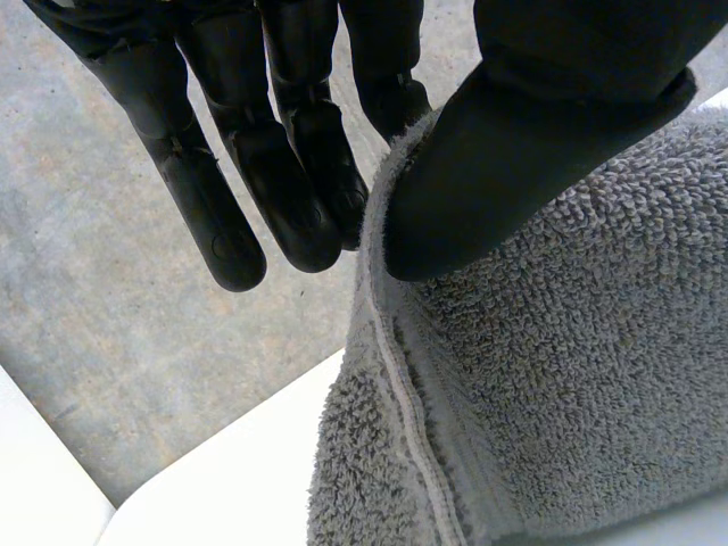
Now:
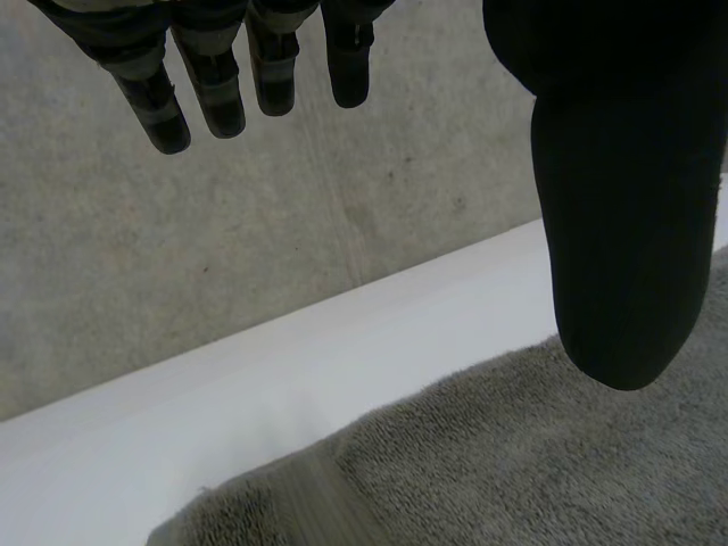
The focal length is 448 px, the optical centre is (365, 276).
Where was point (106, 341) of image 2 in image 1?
[232, 379]
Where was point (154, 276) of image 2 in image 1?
[258, 311]
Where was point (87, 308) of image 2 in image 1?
[209, 353]
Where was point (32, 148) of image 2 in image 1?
[132, 222]
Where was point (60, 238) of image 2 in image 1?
[173, 295]
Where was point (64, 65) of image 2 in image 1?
[140, 142]
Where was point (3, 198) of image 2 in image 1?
[121, 272]
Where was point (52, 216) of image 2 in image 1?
[162, 278]
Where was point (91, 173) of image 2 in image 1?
[184, 230]
